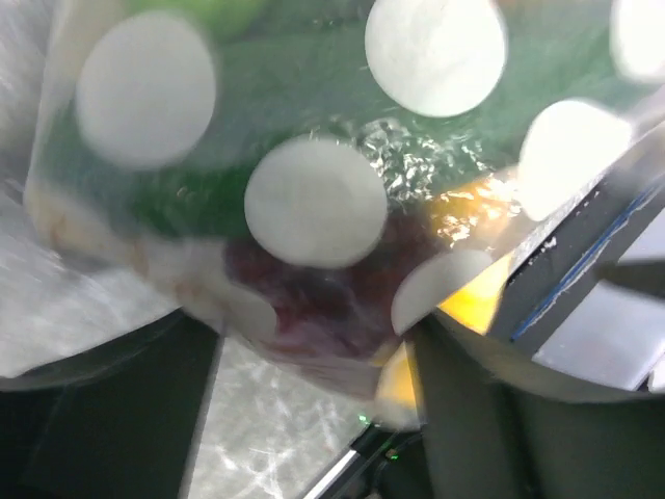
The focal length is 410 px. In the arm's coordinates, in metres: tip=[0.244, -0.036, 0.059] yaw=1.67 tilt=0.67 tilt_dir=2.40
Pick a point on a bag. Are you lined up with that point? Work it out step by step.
Bag: pixel (313, 199)
Going straight down, the gripper lands at: (315, 300)
Error right in the picture ≈ -0.016 m
Error up in the picture ≈ 0.050 m
Picture right, in the arm's axes = (cos(yaw), sin(yaw)) = (cos(1.67), sin(1.67)) = (-0.099, 0.995)
Picture up, in the arm's axes = (-sin(yaw), cos(yaw)) = (-0.995, -0.099)
Move = error right × picture right + error up × picture up = -0.016 × (-0.099, 0.995) + 0.050 × (-0.995, -0.099) = (-0.048, -0.021) m
Goal = tip + move = (0.244, -0.036) + (-0.048, -0.021) = (0.196, -0.057) m
Length of the move = √((-0.048)² + (-0.021)²) = 0.052 m
Lined up (within 0.02 m)? 0.052 ≥ 0.02, so no
